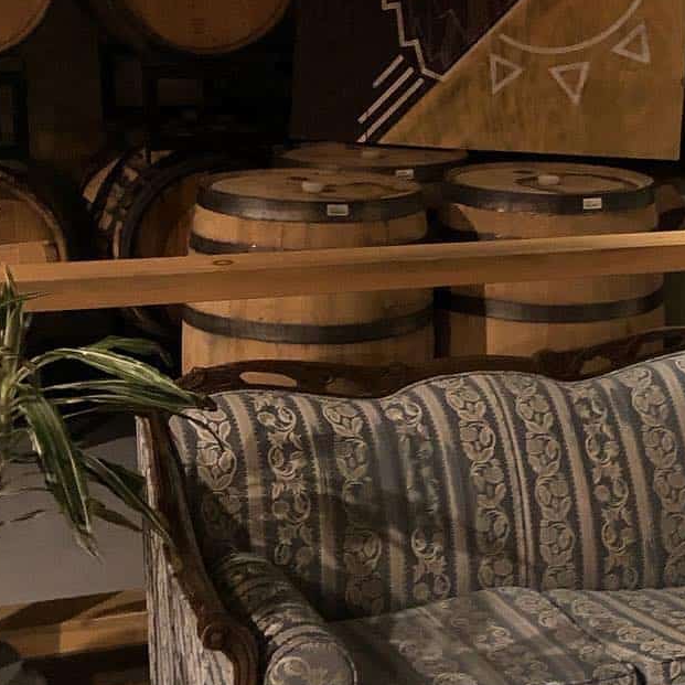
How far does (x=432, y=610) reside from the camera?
2.96 metres

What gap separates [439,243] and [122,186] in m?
1.70

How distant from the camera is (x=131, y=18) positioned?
4941mm

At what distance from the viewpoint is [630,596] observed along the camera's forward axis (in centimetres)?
305

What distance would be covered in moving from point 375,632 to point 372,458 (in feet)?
1.02

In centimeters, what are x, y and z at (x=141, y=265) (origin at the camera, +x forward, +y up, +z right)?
(302, 13, -34)

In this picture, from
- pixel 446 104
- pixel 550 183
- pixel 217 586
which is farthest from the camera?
pixel 446 104

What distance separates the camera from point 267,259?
10.1 ft

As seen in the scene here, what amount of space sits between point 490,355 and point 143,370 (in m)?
0.92

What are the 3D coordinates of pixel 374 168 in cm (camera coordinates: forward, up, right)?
(451, 45, 8)

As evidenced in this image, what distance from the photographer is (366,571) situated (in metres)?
2.98

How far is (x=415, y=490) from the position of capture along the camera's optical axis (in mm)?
3007

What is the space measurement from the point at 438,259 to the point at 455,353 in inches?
27.6

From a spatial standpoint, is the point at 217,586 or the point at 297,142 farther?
the point at 297,142

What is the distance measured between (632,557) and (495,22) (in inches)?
75.7

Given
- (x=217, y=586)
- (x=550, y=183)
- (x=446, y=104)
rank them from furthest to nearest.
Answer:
(x=446, y=104)
(x=550, y=183)
(x=217, y=586)

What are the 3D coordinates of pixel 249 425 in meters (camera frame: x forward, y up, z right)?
(2.94, -0.14, -0.15)

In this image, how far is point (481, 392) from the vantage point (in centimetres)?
312

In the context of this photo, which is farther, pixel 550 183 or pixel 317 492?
pixel 550 183

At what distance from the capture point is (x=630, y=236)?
3.30 m

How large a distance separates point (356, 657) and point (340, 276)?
0.70 metres

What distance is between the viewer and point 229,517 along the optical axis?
290 cm

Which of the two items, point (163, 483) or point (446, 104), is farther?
point (446, 104)
